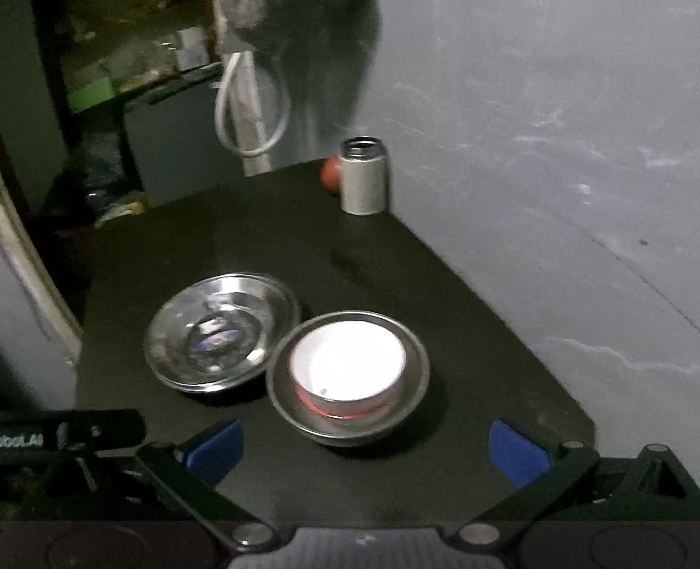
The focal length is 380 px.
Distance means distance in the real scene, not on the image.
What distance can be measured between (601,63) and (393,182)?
385 millimetres

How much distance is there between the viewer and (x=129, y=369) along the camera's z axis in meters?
0.388

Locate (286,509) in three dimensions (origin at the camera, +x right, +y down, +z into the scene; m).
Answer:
(-0.052, 0.173, 0.262)

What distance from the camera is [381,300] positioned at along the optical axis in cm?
44.0

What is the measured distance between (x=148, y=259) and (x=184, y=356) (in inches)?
10.07

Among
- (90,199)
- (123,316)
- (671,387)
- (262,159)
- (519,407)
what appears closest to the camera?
(671,387)

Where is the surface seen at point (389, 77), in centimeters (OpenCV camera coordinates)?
(4.9, -27.9, 46.7)

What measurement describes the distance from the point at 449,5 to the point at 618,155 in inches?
9.00

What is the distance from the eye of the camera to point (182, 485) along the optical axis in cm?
6.7

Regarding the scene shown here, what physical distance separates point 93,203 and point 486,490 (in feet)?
6.356

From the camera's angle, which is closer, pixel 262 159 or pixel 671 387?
pixel 671 387

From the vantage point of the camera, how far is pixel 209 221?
2.038 ft

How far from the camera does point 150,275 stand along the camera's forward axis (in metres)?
0.523

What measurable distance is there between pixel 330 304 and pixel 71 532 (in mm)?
399

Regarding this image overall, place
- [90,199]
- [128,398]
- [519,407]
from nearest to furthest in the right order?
[519,407] < [128,398] < [90,199]

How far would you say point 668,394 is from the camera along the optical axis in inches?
8.36

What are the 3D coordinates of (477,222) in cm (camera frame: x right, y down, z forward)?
(13.8, -6.9, 40.5)

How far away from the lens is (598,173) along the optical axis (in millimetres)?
237

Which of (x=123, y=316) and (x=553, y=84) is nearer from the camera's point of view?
(x=553, y=84)

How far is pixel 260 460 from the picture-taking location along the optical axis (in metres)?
0.297

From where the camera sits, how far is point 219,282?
44.0 centimetres

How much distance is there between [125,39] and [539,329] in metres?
2.233

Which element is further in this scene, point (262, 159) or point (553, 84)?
point (262, 159)
